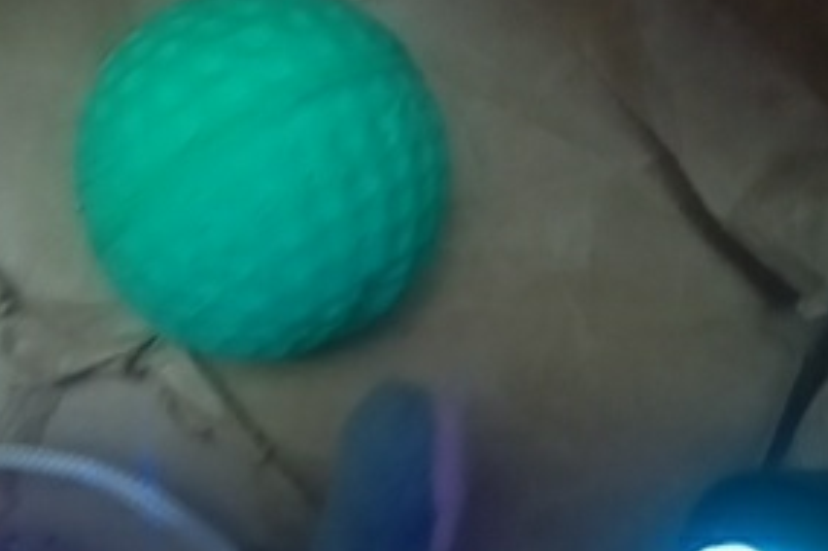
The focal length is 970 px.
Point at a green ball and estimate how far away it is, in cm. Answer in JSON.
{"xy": [263, 170], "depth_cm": 9.0}
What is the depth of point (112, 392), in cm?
11.9
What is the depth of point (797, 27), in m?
0.108
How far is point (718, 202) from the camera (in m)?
0.118
